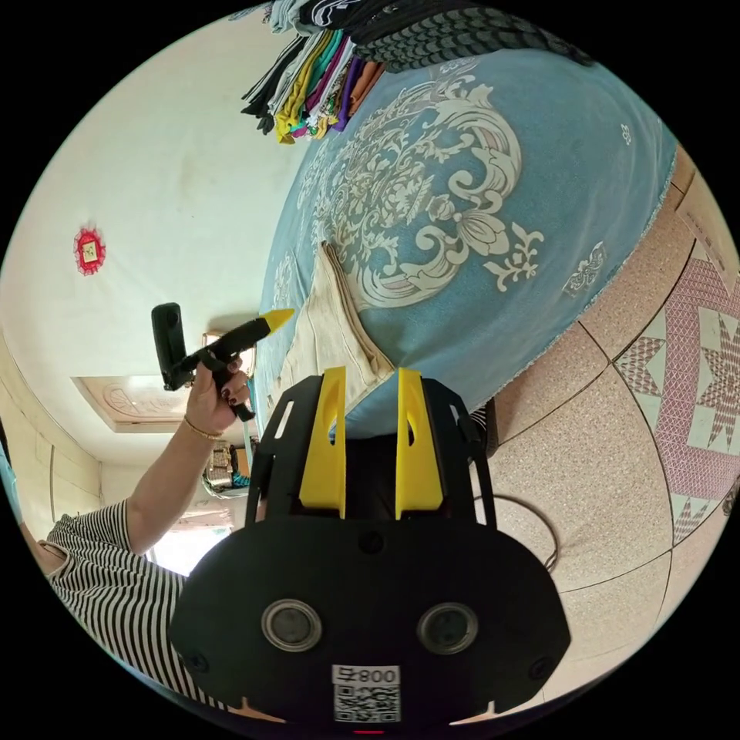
Can you measure the surface at (317, 220) to the surface at (472, 394) (millimetres)? Just the number.
419
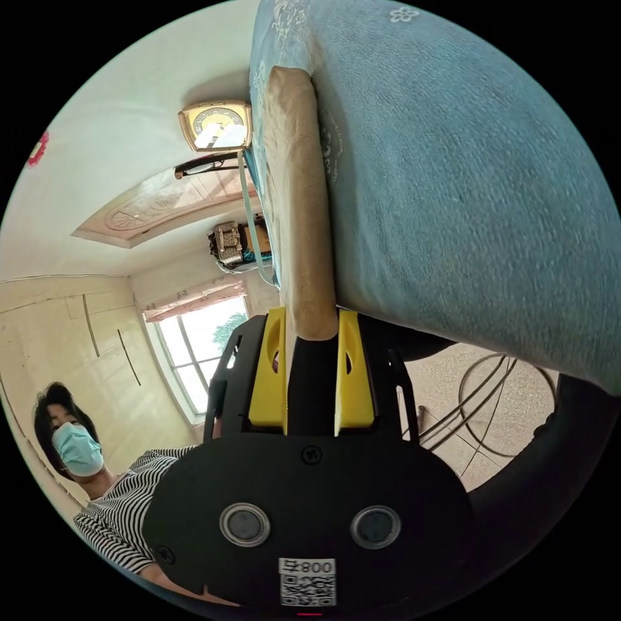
Can you measure the surface at (171, 444) to the surface at (395, 455) (millimetres)? Just the number.
3903
